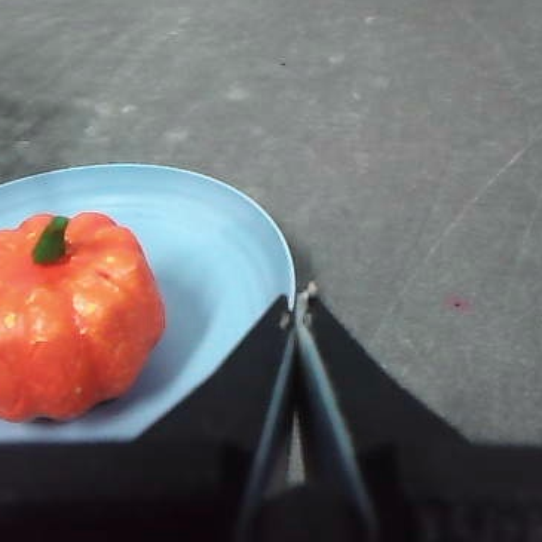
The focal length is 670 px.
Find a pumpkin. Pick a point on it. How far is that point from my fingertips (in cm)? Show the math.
Where the fingertips would meet: at (296, 312), depth ≈ 13.4 cm
Pumpkin: at (52, 314), depth ≈ 22.8 cm
Ahead = object depth - fingertip depth = 22.8 - 13.4 = 9.4 cm
Right of the fingertips ≈ -8.3 cm
Down from the fingertips ≈ 1.8 cm
Straight-line distance = sqrt(ahead^2 + right^2 + down^2) = sqrt(9.4^2 + (-8.3)^2 + 1.8^2) = 12.7 cm
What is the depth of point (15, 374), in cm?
22.8
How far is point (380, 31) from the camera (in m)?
0.551
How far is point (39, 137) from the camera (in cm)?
44.1
